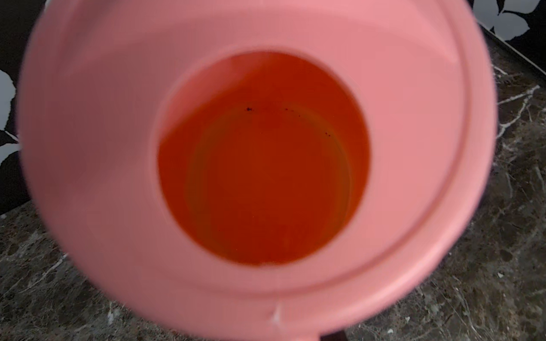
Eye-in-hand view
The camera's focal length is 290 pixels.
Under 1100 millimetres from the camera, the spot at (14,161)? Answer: yes
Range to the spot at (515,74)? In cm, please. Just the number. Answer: 53.5
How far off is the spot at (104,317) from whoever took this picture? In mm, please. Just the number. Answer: 441
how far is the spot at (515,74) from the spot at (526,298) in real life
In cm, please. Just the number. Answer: 39.2
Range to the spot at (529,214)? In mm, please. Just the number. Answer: 437
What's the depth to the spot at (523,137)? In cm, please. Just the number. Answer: 48.5
